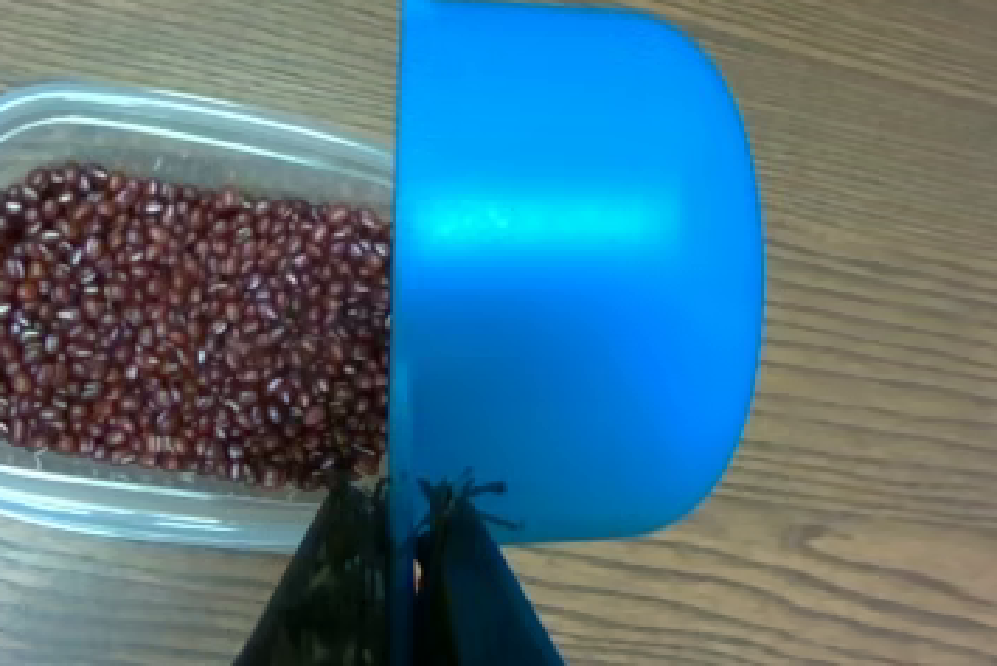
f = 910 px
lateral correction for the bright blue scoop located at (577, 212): Right
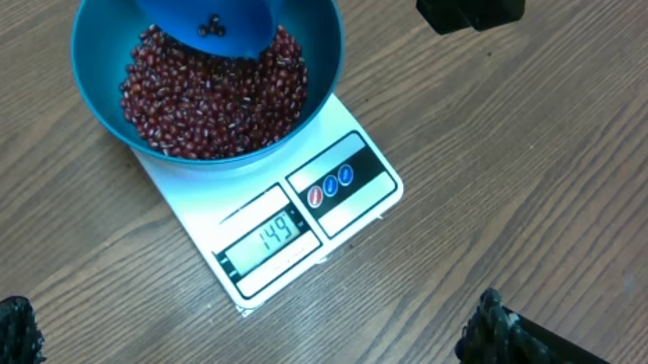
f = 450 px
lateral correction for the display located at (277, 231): Right
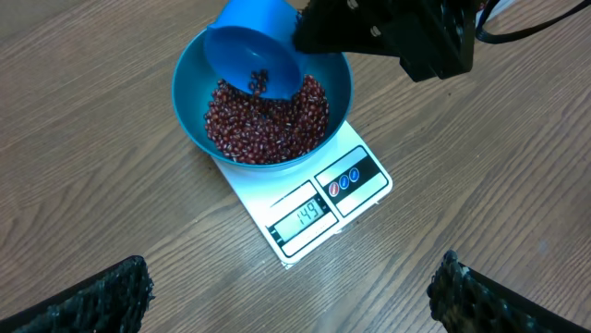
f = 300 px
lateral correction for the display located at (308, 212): Right
